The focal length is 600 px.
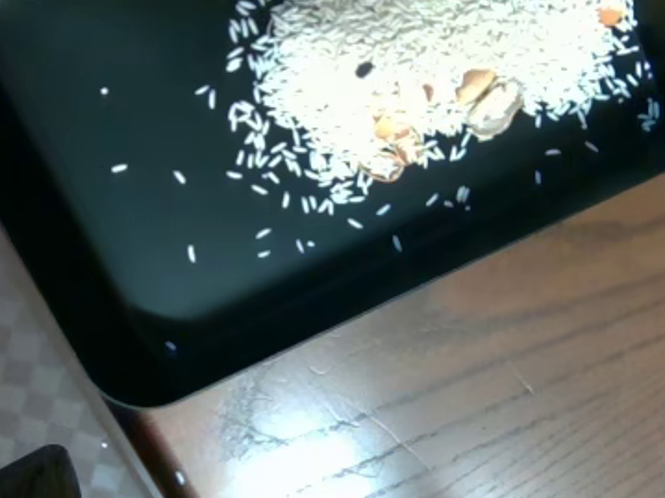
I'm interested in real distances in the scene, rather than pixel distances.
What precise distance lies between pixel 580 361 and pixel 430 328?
7.3 cm

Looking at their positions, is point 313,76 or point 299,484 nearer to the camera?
point 313,76

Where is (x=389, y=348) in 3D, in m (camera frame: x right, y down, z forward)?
(0.027, 0.046, 0.274)

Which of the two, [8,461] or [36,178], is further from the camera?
[8,461]

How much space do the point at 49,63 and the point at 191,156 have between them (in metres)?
0.07

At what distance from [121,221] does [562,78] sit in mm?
198

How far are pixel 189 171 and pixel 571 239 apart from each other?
0.561 ft

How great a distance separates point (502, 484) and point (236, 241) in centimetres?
17.1

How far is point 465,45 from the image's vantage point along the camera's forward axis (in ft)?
0.83

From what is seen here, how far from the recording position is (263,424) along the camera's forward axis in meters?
0.28

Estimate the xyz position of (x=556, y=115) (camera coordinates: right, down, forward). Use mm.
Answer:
(97, -57, 257)

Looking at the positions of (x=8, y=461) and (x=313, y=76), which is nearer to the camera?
(x=313, y=76)

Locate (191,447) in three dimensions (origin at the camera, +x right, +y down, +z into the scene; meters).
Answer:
(-0.065, 0.093, 0.280)

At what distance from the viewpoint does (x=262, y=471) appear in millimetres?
281

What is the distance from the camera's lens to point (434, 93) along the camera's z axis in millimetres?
255

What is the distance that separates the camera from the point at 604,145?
259mm

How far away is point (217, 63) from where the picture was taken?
0.26 m

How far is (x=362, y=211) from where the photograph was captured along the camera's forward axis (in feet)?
0.86

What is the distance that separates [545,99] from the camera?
0.26 m

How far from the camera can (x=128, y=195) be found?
262 millimetres

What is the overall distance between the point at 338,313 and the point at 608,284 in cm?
12.6
